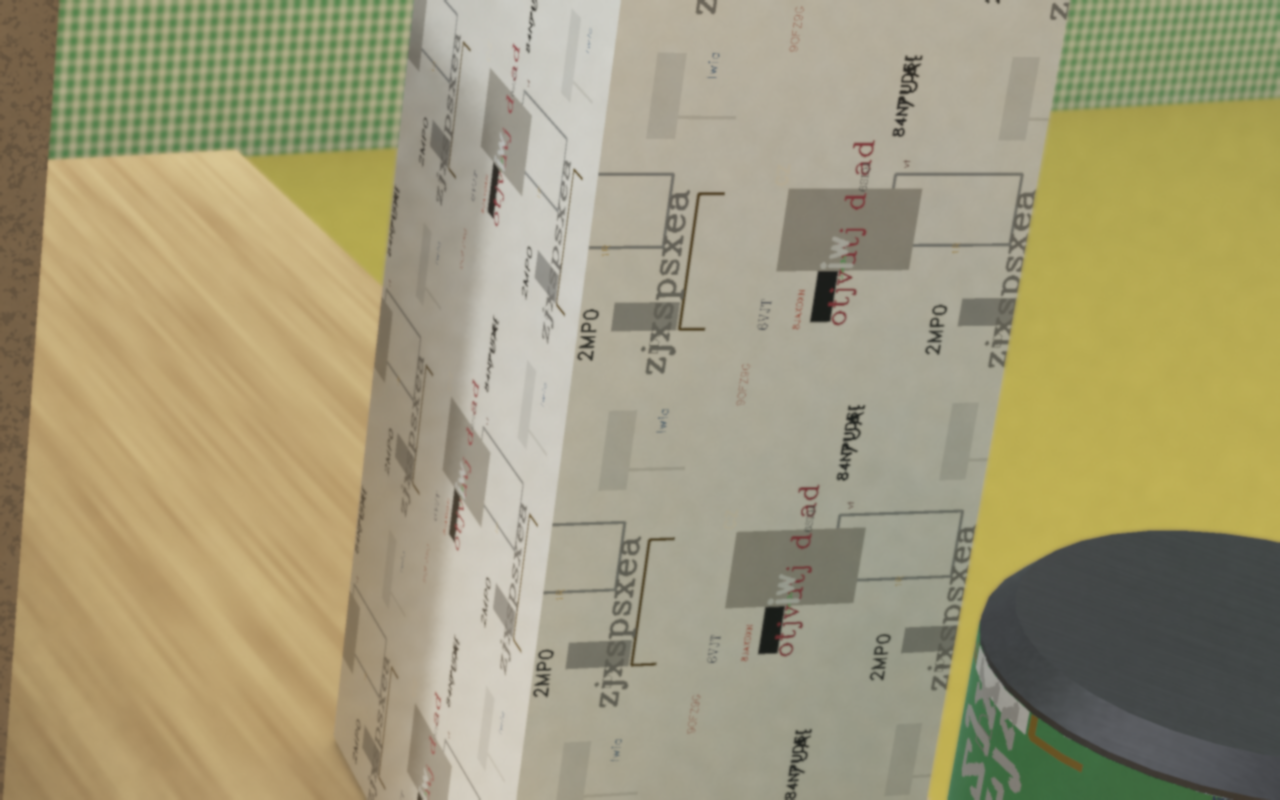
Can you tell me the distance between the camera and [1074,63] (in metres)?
3.741

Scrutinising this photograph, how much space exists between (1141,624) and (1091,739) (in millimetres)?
29

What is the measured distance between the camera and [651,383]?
1.841 ft

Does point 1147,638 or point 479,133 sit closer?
point 1147,638

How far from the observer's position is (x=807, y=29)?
0.545m

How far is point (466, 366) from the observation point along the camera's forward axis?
0.602 m

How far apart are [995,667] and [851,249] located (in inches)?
3.43

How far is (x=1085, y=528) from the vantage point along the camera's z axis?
9.351 ft

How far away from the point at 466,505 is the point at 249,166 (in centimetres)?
34.8

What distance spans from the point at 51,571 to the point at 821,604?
195 mm

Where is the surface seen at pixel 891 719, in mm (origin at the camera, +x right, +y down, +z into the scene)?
(39, 50, 601)

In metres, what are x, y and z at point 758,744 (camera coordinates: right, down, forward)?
(0.018, 0.053, 0.594)

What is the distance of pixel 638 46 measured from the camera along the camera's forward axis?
0.538 m

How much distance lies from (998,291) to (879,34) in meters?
0.048

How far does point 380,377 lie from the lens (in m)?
0.646

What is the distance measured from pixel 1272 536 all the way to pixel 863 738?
91.43 inches

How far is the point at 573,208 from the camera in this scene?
0.554 meters

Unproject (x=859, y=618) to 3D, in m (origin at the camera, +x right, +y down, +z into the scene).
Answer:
(0.034, 0.034, 0.591)

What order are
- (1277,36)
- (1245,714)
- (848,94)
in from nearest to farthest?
(1245,714) → (848,94) → (1277,36)

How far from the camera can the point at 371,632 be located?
654 millimetres

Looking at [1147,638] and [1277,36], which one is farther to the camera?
[1277,36]

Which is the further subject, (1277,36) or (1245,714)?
(1277,36)

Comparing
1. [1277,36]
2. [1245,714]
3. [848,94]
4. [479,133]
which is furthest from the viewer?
[1277,36]
